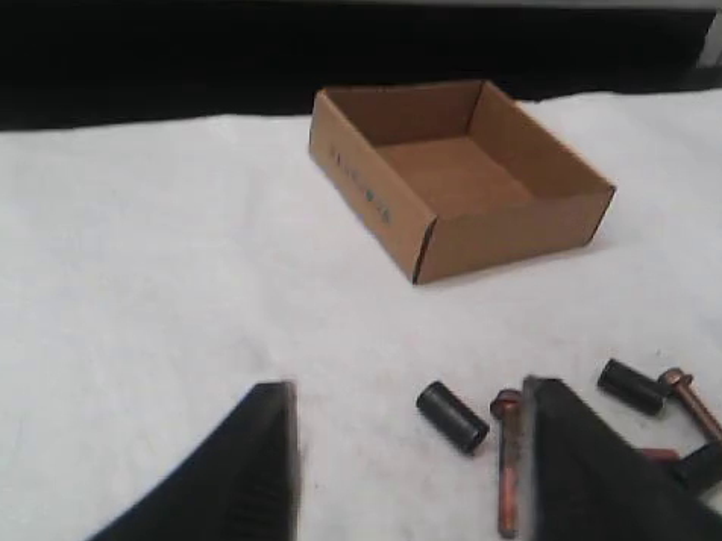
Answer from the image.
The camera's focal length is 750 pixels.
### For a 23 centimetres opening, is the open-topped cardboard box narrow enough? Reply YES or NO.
YES.

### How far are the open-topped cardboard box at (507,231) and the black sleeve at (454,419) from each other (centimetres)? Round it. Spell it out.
Fourteen centimetres.

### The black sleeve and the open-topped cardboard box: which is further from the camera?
The open-topped cardboard box.

